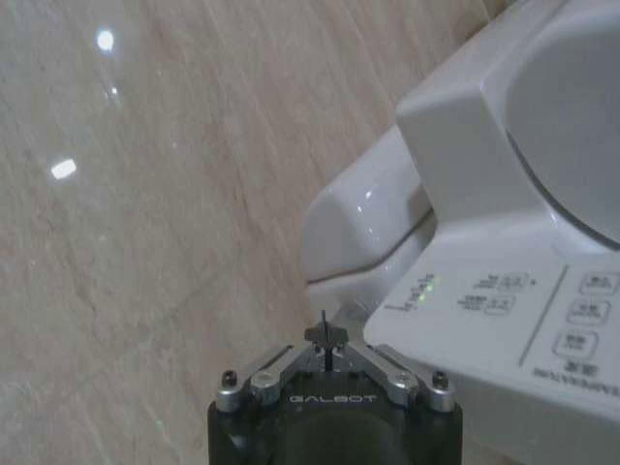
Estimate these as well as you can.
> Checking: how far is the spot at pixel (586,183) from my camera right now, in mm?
179 mm
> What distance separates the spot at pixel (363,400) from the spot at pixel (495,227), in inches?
6.6 in
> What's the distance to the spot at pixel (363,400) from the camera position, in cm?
11.5 cm
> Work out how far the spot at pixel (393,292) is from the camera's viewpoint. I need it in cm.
24.9 cm
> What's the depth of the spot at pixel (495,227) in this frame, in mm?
227 mm
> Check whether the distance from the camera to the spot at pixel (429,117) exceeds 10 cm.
Yes
